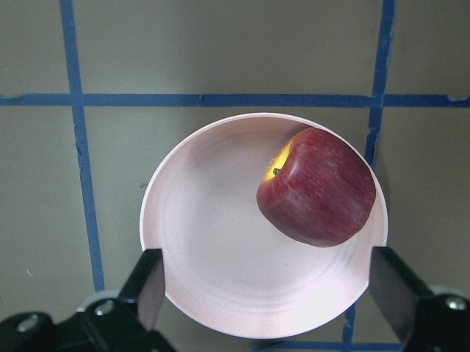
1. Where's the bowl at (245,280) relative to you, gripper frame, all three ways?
Left 1.0cm, down 8.8cm, forward 13.9cm.
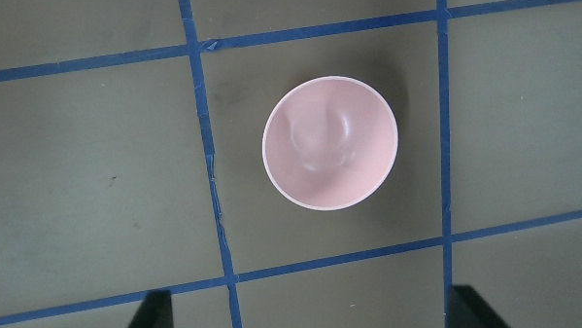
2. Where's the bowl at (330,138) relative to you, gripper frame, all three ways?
Right 4.1cm, up 2.6cm, forward 28.0cm.
